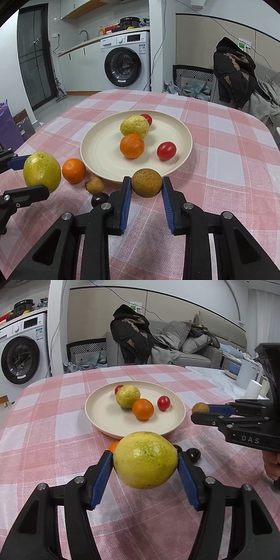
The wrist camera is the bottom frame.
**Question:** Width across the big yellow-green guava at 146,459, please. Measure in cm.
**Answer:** 5.1

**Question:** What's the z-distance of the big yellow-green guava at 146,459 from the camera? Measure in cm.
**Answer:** 9.1

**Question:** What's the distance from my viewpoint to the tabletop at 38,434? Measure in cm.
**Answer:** 19.6

